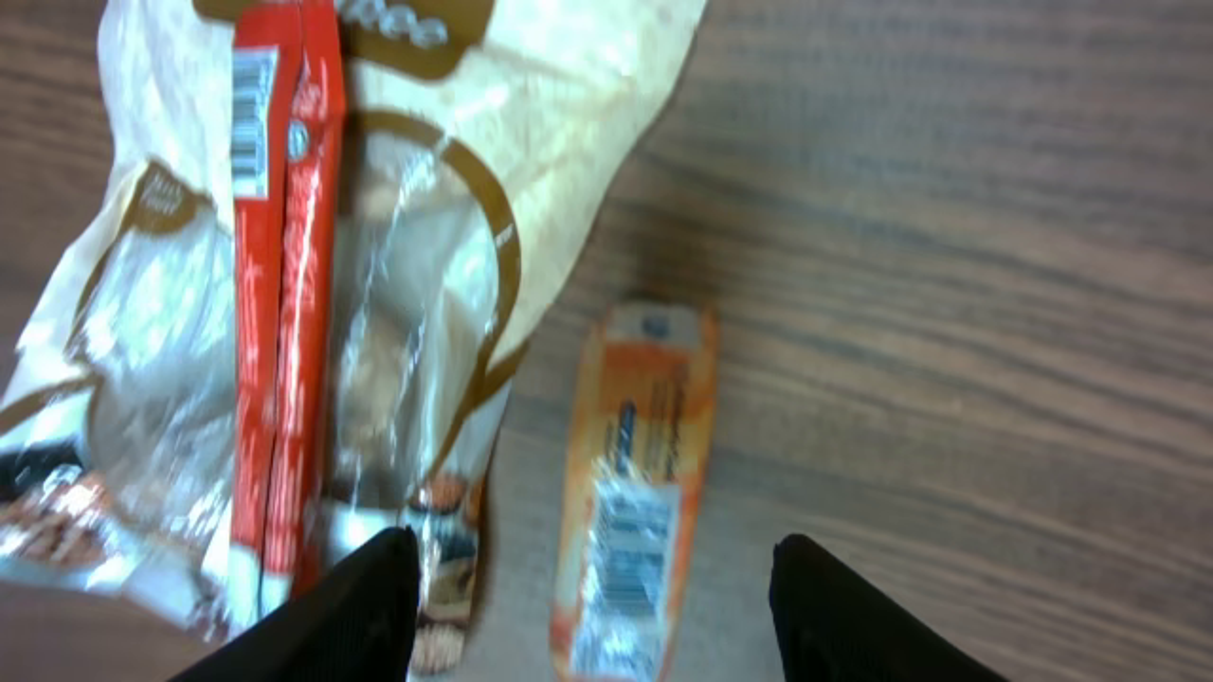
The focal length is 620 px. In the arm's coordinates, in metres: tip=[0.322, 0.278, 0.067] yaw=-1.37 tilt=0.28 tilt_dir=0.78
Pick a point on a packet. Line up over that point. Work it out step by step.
Packet: at (647, 379)
Going straight down, the gripper lands at: (618, 505)
Offset right in the image ≈ 0.005 m
Offset up in the image ≈ 0.024 m
Image right, in the arm's axes = (cos(yaw), sin(yaw)) = (cos(-1.37), sin(-1.37)) = (0.199, -0.980)
Image up, in the arm's axes = (-sin(yaw), cos(yaw)) = (0.980, 0.199)
Move = offset right × image right + offset up × image up = 0.005 × (0.199, -0.980) + 0.024 × (0.980, 0.199) = (0.025, 0.000) m
New position = tip + move = (0.322, 0.278) + (0.025, 0.000) = (0.347, 0.278) m
Length of the move = √(0.025² + 0.000²) = 0.025 m
Already lined up (within 0.02 m)? 0.025 ≥ 0.02, so no
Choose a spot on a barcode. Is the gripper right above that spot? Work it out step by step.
Barcode: at (254, 63)
Going straight down, the gripper lands at: (618, 505)
Offset right in the image ≈ -0.082 m
Offset up in the image ≈ 0.086 m
Image right, in the arm's axes = (cos(yaw), sin(yaw)) = (cos(-1.37), sin(-1.37)) = (0.199, -0.980)
Image up, in the arm's axes = (-sin(yaw), cos(yaw)) = (0.980, 0.199)
Move = offset right × image right + offset up × image up = -0.082 × (0.199, -0.980) + 0.086 × (0.980, 0.199) = (0.068, 0.097) m
New position = tip + move = (0.322, 0.278) + (0.068, 0.097) = (0.390, 0.375) m
Length of the move = √(0.068² + 0.097²) = 0.118 m
Lined up (within 0.02 m)? 0.118 ≥ 0.02, so no
